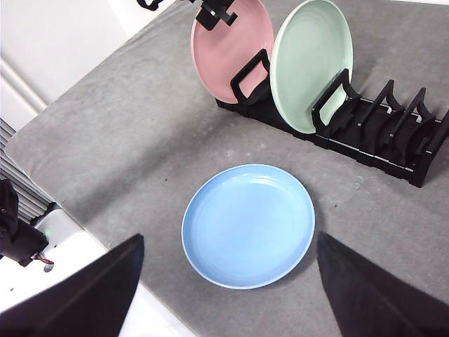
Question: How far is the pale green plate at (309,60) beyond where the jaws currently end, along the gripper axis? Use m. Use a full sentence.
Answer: Ignoring sideways offset, the pale green plate at (309,60) is ahead of the fingertips along the gripper's pointing direction by 0.420 m.

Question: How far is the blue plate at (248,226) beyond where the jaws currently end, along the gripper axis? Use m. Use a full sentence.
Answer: Ignoring sideways offset, the blue plate at (248,226) is ahead of the fingertips along the gripper's pointing direction by 0.306 m.

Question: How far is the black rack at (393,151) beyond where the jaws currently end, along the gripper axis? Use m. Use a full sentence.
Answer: Ignoring sideways offset, the black rack at (393,151) is ahead of the fingertips along the gripper's pointing direction by 0.329 m.

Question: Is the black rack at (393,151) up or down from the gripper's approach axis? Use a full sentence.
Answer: For pointing at the black rack at (393,151), the required vertical shift in the gripper's frame is down.

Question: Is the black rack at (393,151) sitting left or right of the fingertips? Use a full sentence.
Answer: To grasp the black rack at (393,151), the jaws have to slide right.

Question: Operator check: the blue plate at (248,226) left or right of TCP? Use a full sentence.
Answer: The lateral correction needed for the blue plate at (248,226) is to the right.

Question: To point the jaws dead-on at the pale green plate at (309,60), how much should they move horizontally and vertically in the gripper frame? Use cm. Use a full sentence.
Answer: To center the pale green plate at (309,60) on the tool axis, the gripper moves 12.5 cm to the right and 4.9 cm up.

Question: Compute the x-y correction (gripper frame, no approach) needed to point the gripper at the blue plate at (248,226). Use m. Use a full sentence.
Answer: The alignment correction needed for the blue plate at (248,226) in gripper coordinates is 0.027 m to the right and 0.182 m down.

